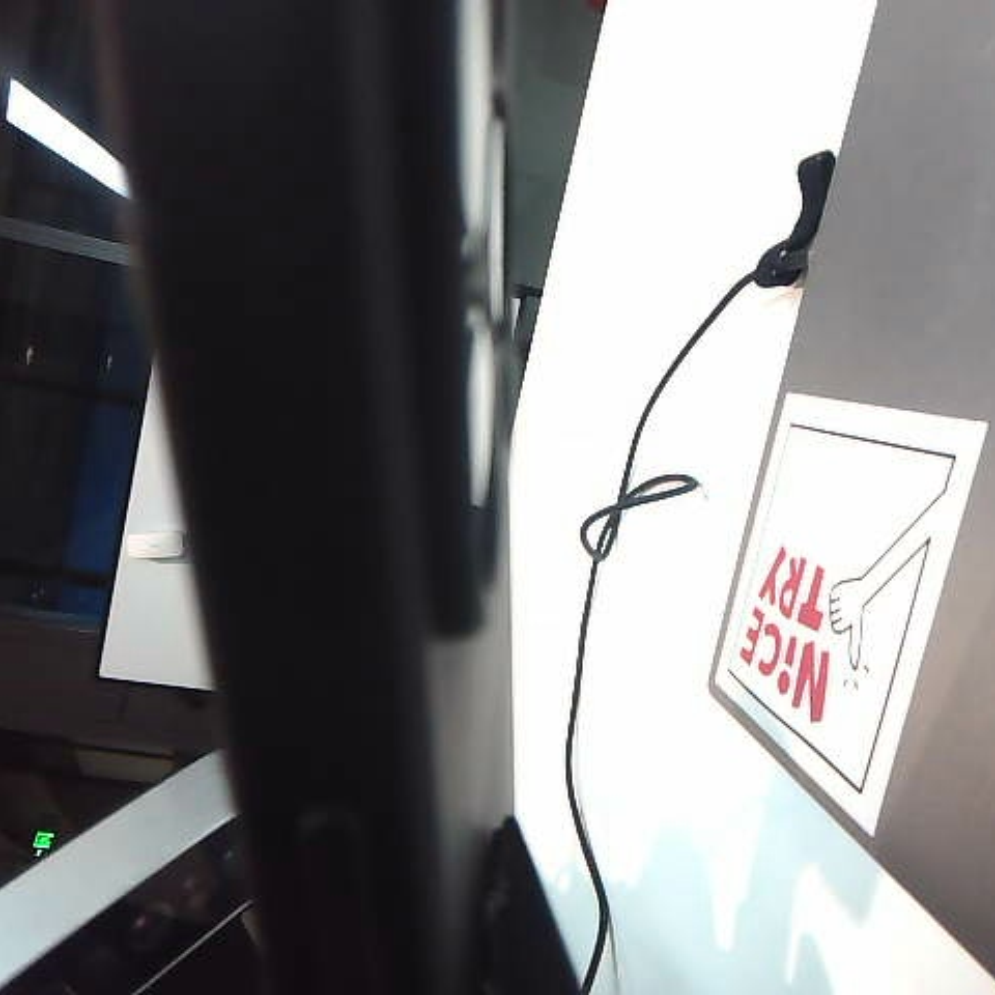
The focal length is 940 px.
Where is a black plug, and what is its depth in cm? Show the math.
Location: (782, 268)
Opposite edges: (775, 285), (829, 152)
Size in pixels = √((829 - 775)² + (285 - 152)²) = 144 px
Actual size ≈ 4.8 cm
Depth = focal length × actual size / size in pixels = 940 × 4.8 / 144 = 31.3 cm
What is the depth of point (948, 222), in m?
0.22
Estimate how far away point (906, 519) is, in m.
0.22
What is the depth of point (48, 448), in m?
3.61
